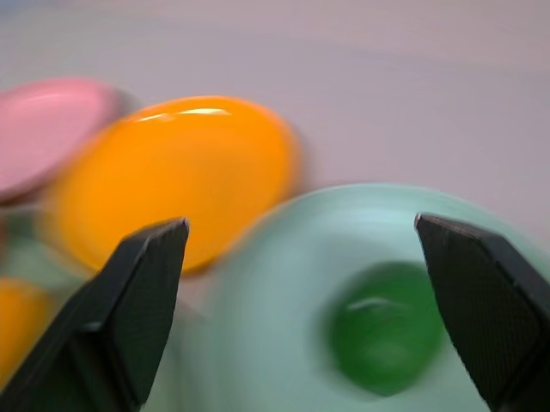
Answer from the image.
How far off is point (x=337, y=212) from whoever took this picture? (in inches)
9.0 inches.
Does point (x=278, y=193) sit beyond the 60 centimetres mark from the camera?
no
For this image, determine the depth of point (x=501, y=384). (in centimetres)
It's about 6.8 centimetres away.
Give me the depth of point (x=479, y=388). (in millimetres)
I'd say 74 millimetres.
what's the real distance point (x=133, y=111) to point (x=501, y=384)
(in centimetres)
Best guess: 39.5 centimetres.
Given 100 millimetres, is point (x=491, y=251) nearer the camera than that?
yes
